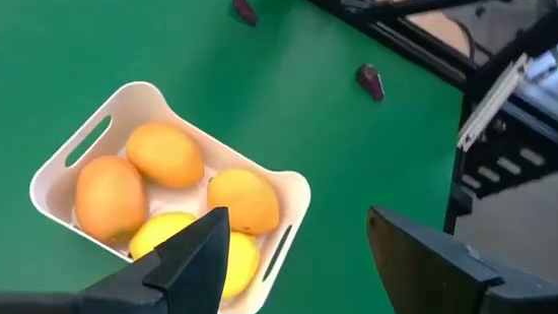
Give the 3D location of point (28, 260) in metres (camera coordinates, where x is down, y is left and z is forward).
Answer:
(0.090, 0.219, 0.274)

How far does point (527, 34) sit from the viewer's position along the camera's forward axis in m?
0.48

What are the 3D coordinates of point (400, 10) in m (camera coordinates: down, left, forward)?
(-0.226, -0.188, 0.522)

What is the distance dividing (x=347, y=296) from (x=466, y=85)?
41.6 centimetres

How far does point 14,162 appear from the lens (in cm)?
30.2

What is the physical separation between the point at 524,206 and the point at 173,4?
5.897 ft

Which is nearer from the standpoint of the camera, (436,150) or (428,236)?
(428,236)

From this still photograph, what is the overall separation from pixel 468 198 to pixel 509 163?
231 millimetres

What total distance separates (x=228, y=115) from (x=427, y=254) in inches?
13.76

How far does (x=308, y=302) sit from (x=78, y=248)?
0.23 m

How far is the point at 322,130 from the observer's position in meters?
0.44

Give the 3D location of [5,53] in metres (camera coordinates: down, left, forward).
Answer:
(-0.112, 0.295, 0.344)

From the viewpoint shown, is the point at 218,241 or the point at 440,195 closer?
the point at 218,241

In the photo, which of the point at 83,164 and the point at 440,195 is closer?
the point at 83,164

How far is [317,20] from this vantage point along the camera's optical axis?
0.52m

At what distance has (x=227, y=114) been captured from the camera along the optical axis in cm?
40.1

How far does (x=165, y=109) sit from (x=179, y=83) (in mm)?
99

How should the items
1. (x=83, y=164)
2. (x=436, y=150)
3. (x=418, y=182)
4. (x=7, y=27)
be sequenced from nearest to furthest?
(x=83, y=164) < (x=7, y=27) < (x=418, y=182) < (x=436, y=150)

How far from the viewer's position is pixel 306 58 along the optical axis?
483mm

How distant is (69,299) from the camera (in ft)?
0.11

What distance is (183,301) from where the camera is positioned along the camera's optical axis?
6.3 cm

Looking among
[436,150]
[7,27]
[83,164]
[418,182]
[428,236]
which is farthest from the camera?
[436,150]

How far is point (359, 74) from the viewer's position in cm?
49.0
